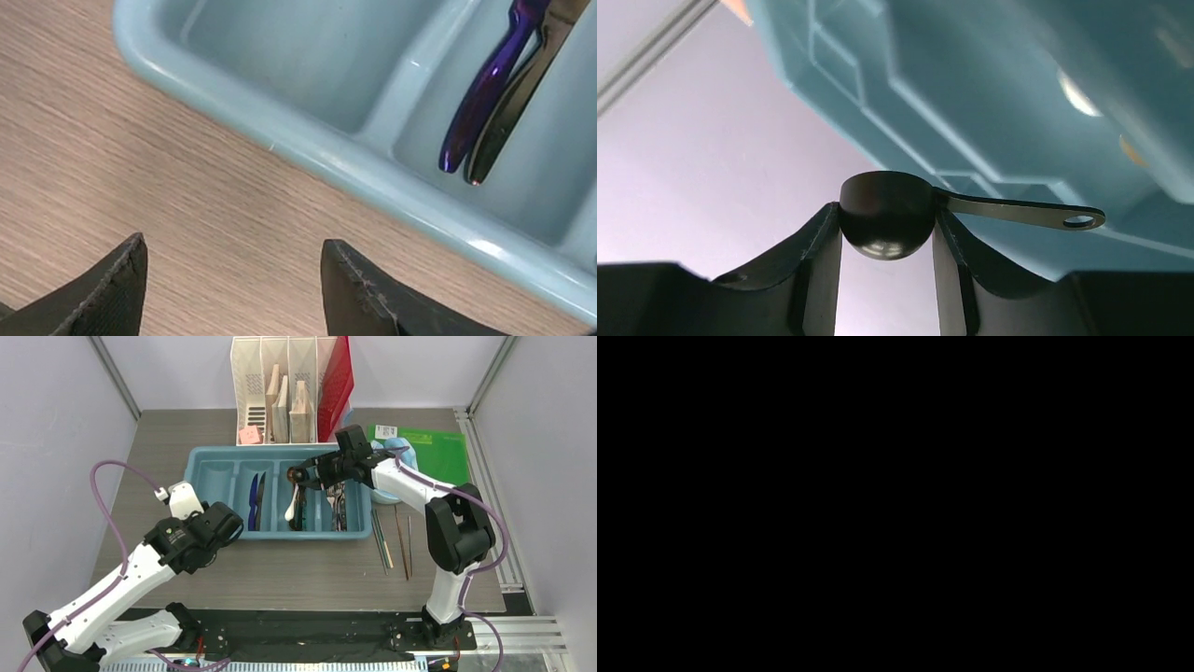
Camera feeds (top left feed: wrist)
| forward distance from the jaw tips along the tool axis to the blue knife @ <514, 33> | 186 millimetres |
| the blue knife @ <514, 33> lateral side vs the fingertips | right |
